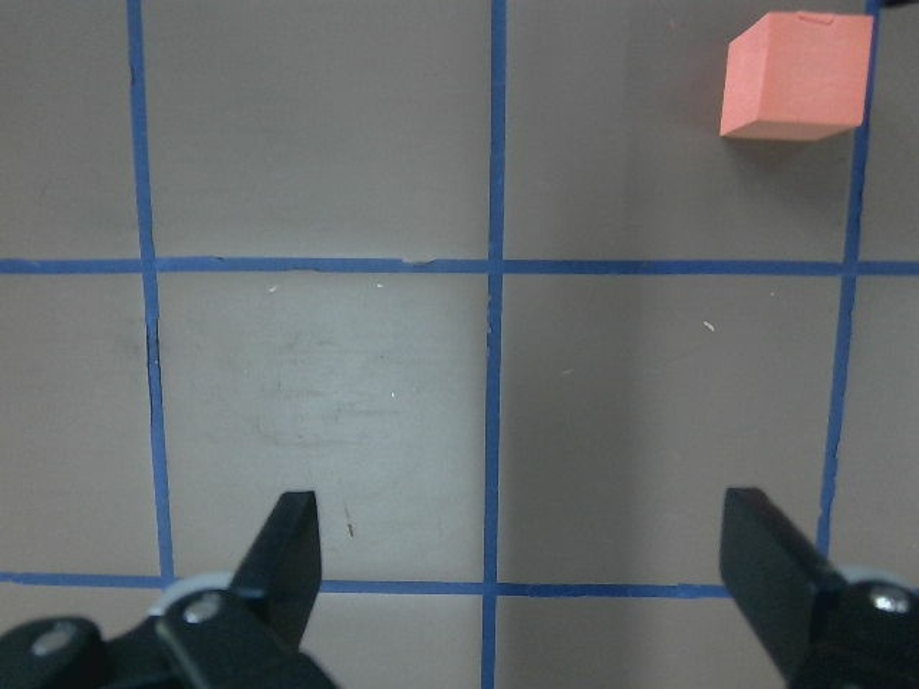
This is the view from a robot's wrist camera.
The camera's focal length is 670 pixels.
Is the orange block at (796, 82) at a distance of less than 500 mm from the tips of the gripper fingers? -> yep
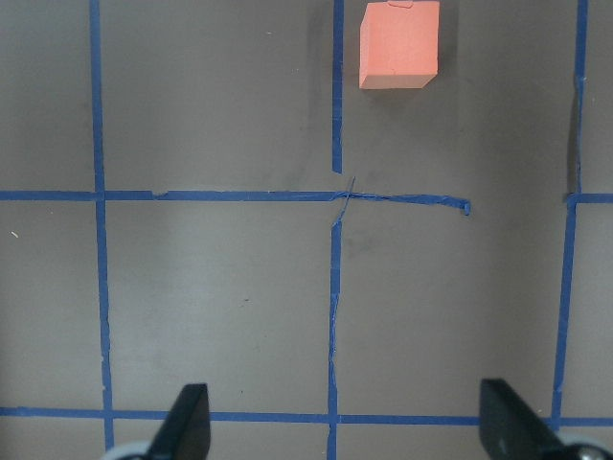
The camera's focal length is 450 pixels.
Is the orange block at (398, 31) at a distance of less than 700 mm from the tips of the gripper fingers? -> yep
